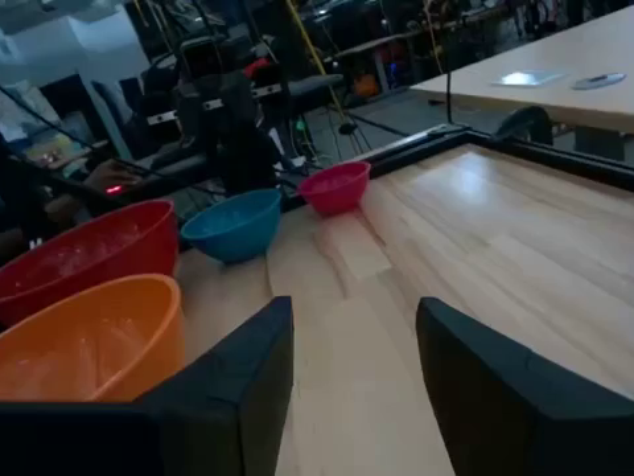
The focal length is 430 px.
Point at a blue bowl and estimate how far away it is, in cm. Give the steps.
Pixel: (230, 230)
Edges: (196, 247), (280, 211)
Size in pixels = sqrt((280 - 196)^2 + (247 - 211)^2) = 91 px
Real size ≈ 12.6 cm
Distance from the camera = focal length * real size / size in pixels = 430 * 12.6 / 91 = 59.5 cm
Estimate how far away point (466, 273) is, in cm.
40.6
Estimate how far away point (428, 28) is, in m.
4.629
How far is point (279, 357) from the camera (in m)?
0.084
